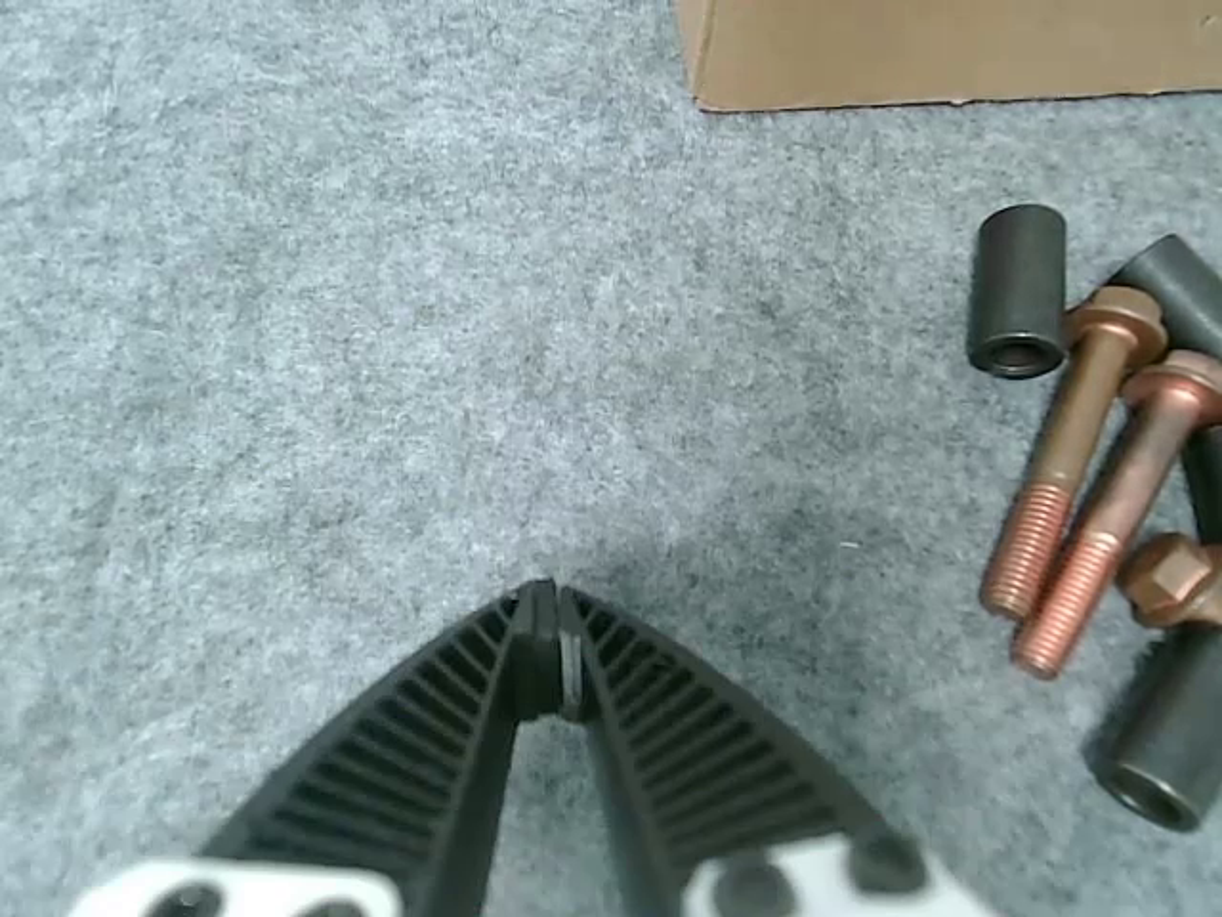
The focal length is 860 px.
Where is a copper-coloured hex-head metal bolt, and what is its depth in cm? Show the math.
Pixel: (1117, 335)
Edges: (981, 597), (1136, 290)
Size in pixels = √((1136 − 981)² + (597 − 290)²) = 344 px
Actual size ≈ 7.3 cm
Depth = focal length × actual size / size in pixels = 860 × 7.3 / 344 = 18.2 cm
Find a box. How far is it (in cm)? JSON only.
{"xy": [757, 56], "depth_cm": 18.7}
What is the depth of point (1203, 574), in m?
0.160
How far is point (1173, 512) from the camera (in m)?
0.182
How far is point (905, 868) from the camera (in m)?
0.076
